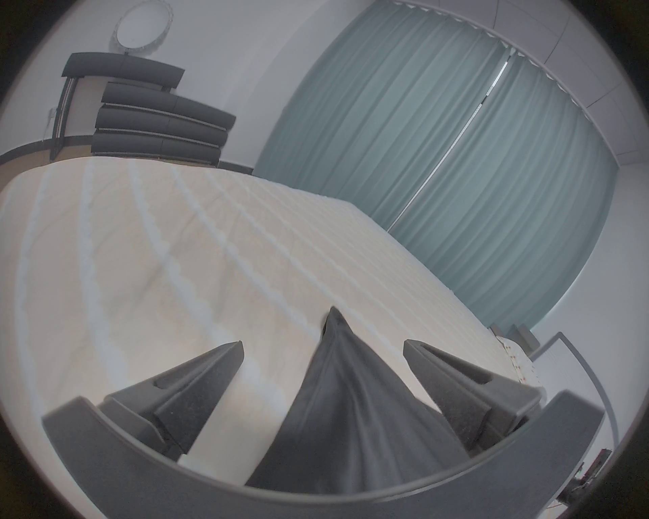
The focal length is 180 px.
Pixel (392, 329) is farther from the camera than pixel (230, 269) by 8.5 centimetres.
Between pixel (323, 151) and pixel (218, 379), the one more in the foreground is pixel (218, 379).
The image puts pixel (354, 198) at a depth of 146.8 centimetres.
